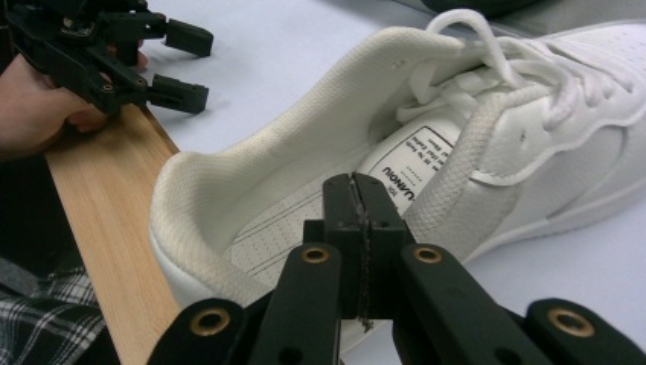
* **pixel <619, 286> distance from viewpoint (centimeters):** 15.1
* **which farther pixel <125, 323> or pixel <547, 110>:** pixel <125, 323>
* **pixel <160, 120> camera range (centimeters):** 27.4
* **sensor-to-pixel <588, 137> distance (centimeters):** 12.2
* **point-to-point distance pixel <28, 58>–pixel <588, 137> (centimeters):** 33.2
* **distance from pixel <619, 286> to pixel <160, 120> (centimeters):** 31.3
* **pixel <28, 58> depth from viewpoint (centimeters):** 23.1
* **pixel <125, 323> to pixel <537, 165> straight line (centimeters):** 22.9
